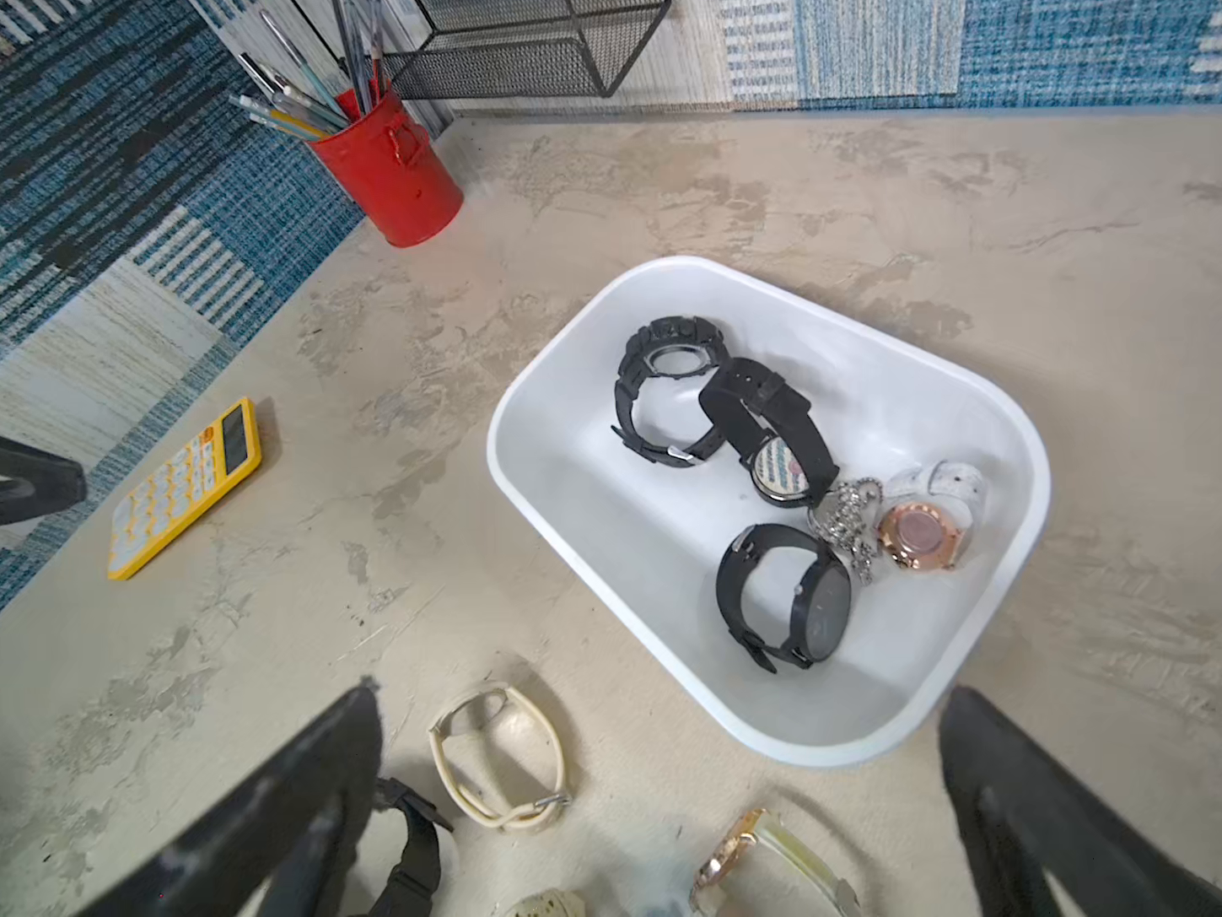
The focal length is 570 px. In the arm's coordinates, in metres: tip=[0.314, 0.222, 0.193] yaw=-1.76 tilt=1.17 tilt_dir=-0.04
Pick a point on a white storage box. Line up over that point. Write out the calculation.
White storage box: pixel (640, 525)
Spot straight below the gripper: (804, 832)
Offset right in the picture ≈ -0.073 m
Offset up in the picture ≈ 0.136 m
Picture right, in the arm's axes = (cos(yaw), sin(yaw)) = (cos(-1.76), sin(-1.76)) = (-0.188, -0.982)
Picture up, in the arm's axes = (-sin(yaw), cos(yaw)) = (0.982, -0.188)
Move = offset right × picture right + offset up × picture up = -0.073 × (-0.188, -0.982) + 0.136 × (0.982, -0.188) = (0.147, 0.046) m
Goal = tip + move = (0.314, 0.222) + (0.147, 0.046) = (0.461, 0.268) m
Distance to move = √(0.147² + 0.046²) = 0.154 m
Lined up before the move (within 0.02 m)? 0.154 ≥ 0.02, so no
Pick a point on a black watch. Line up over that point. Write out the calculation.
Black watch: pixel (786, 458)
Spot straight below the gripper: (804, 832)
Offset right in the picture ≈ 0.016 m, ignoring height (the point only appears left of the landing spot because of the viewpoint)
Offset up in the picture ≈ 0.148 m
Picture right, in the arm's axes = (cos(yaw), sin(yaw)) = (cos(-1.76), sin(-1.76)) = (-0.188, -0.982)
Picture up, in the arm's axes = (-sin(yaw), cos(yaw)) = (0.982, -0.188)
Move = offset right × picture right + offset up × picture up = 0.016 × (-0.188, -0.982) + 0.148 × (0.982, -0.188) = (0.142, -0.044) m
Goal = tip + move = (0.314, 0.222) + (0.142, -0.044) = (0.456, 0.178) m
Distance to move = √(0.142² + (-0.044)²) = 0.149 m
Lined up before the move (within 0.02 m)? 0.149 ≥ 0.02, so no
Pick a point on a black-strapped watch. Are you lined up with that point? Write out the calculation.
Black-strapped watch: pixel (820, 609)
Spot straight below the gripper: (804, 832)
Offset right in the picture ≈ 0.021 m
Offset up in the picture ≈ 0.070 m
Picture right, in the arm's axes = (cos(yaw), sin(yaw)) = (cos(-1.76), sin(-1.76)) = (-0.188, -0.982)
Picture up, in the arm's axes = (-sin(yaw), cos(yaw)) = (0.982, -0.188)
Move = offset right × picture right + offset up × picture up = 0.021 × (-0.188, -0.982) + 0.070 × (0.982, -0.188) = (0.065, -0.034) m
Goal = tip + move = (0.314, 0.222) + (0.065, -0.034) = (0.379, 0.188) m
Distance to move = √(0.065² + (-0.034)²) = 0.073 m
Lined up (within 0.02 m)? 0.073 ≥ 0.02, so no
